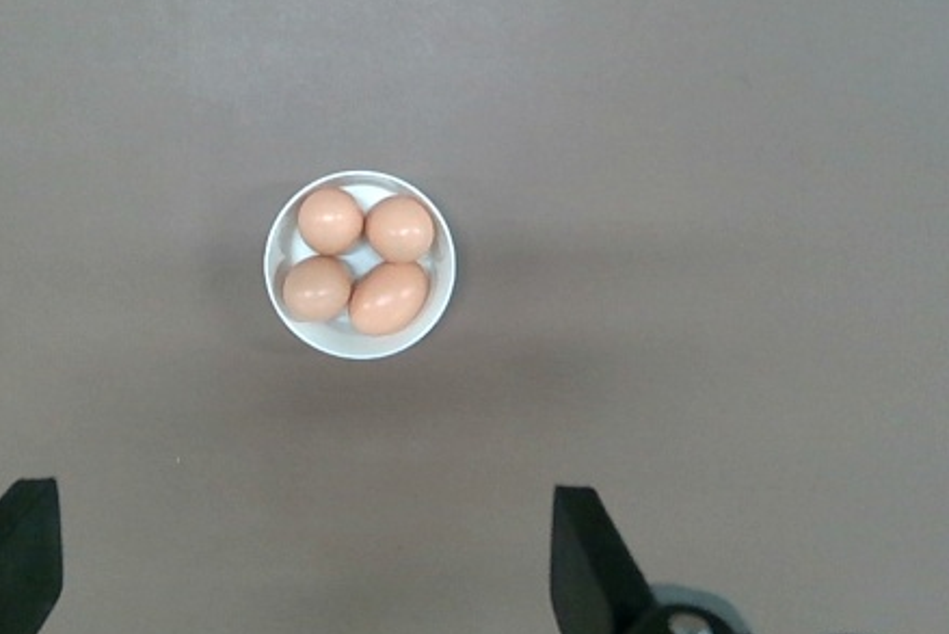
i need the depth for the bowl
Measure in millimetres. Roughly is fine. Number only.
531
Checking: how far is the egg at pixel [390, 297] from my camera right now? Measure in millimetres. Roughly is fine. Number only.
516
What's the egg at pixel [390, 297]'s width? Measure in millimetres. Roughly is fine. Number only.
38
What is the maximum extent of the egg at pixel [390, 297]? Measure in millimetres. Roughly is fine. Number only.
55
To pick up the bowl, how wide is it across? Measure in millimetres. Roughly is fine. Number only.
121
